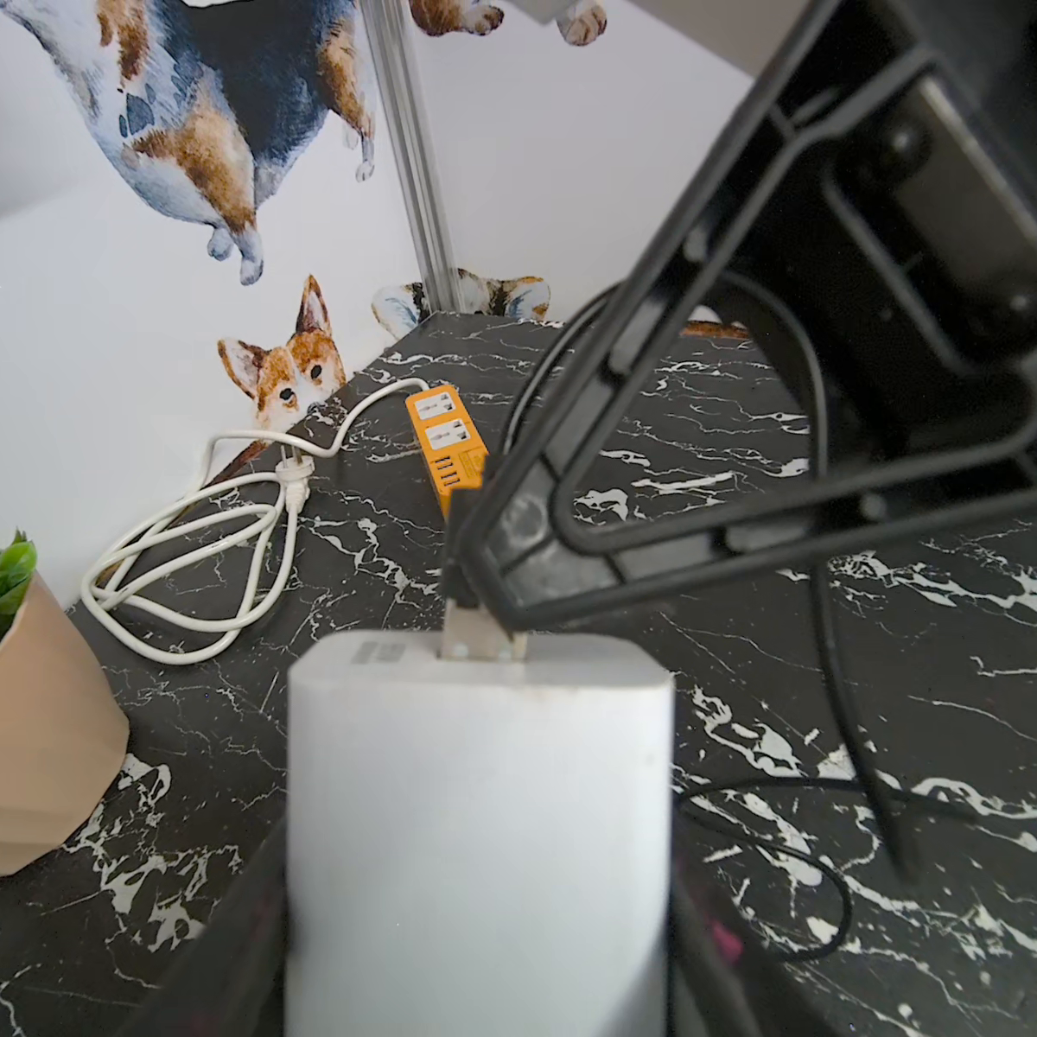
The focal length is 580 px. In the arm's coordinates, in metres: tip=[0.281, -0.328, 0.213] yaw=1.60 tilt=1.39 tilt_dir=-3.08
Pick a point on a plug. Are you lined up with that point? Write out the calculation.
Plug: at (469, 632)
Spot straight below the gripper: (479, 833)
Gap right in the image ≈ 0.005 m
Gap up in the image ≈ 0.006 m
Image right, in the arm's axes = (cos(yaw), sin(yaw)) = (cos(1.60), sin(1.60)) = (-0.029, 1.000)
Image up, in the arm's axes = (-sin(yaw), cos(yaw)) = (-1.000, -0.029)
Move = gap right · image right + gap up · image up = 0.005 · (-0.029, 1.000) + 0.006 · (-1.000, -0.029) = (-0.006, 0.005) m
New position = tip + move = (0.281, -0.328) + (-0.006, 0.005) = (0.275, -0.323) m
Length of the move = √((-0.006)² + 0.005²) = 0.008 m
Lined up (within 0.02 m)? 0.008 < 0.02, so yes
